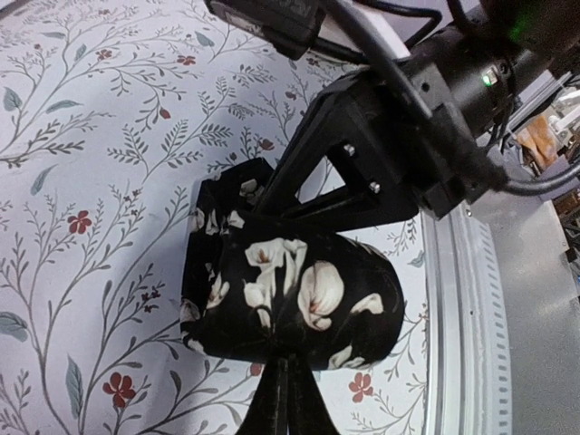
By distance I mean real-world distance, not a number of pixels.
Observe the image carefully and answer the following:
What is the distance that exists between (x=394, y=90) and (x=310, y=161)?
1.84 inches

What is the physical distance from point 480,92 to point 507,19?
38 mm

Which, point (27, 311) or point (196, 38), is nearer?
point (27, 311)

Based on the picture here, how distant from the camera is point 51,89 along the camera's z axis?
0.170m

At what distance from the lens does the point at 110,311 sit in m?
0.127

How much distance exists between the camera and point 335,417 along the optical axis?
5.70 inches

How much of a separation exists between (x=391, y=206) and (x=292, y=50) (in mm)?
82

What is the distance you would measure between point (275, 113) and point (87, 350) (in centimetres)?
22.4

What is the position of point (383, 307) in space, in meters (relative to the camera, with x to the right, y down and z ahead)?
(0.035, 0.034, 0.105)

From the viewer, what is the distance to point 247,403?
0.132 m

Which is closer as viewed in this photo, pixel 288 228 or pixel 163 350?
pixel 288 228

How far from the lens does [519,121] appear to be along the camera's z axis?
0.506 meters

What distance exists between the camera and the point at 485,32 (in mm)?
109

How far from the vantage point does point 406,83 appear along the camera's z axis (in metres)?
0.094

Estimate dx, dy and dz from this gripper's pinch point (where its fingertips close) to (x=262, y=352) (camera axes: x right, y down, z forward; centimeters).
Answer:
(-0.9, -0.5, 0.3)

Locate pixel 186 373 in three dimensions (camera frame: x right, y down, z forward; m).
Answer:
(-0.048, 0.076, 0.128)

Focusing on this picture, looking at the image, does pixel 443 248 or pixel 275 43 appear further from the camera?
pixel 443 248

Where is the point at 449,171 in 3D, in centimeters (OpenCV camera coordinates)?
(6.3, -1.6, 10.8)

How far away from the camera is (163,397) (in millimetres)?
117

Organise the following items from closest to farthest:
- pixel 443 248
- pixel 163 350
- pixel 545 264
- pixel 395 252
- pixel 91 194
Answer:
pixel 163 350 < pixel 91 194 < pixel 395 252 < pixel 443 248 < pixel 545 264

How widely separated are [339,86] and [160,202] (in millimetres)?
116

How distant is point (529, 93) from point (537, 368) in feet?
1.726

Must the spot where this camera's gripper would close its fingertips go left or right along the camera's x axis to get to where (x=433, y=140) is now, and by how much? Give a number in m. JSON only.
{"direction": "right", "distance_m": 0.052}

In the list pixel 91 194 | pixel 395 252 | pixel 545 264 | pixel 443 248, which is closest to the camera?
pixel 91 194

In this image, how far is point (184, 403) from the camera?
0.120 m

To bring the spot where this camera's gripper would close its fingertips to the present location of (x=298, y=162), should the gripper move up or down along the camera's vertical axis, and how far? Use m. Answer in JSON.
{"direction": "up", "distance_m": 0.073}

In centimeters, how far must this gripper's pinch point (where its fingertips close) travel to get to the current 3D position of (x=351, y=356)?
2.5
